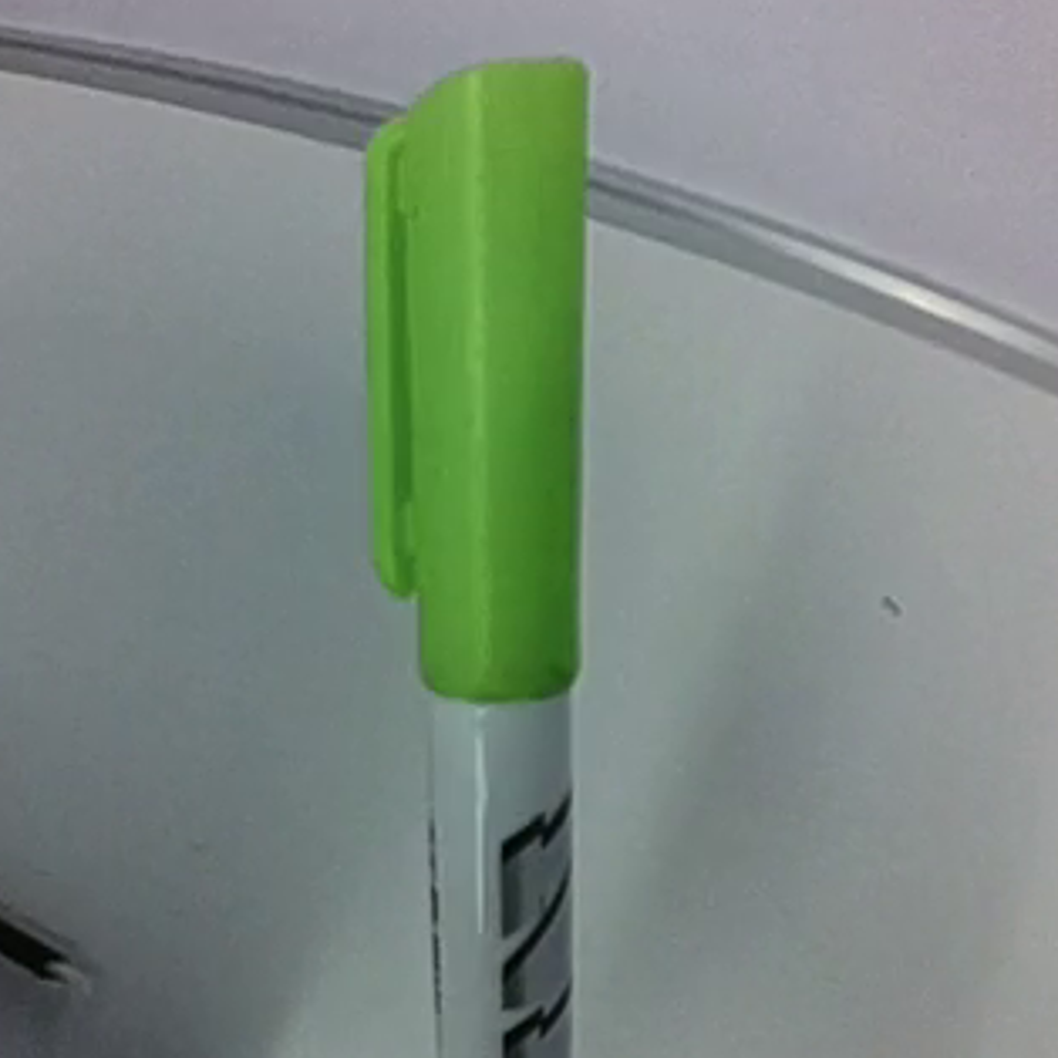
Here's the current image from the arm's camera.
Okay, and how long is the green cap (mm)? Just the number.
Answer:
41
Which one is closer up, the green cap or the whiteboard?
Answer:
green cap
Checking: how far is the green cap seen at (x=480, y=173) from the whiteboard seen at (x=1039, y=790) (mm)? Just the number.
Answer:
381
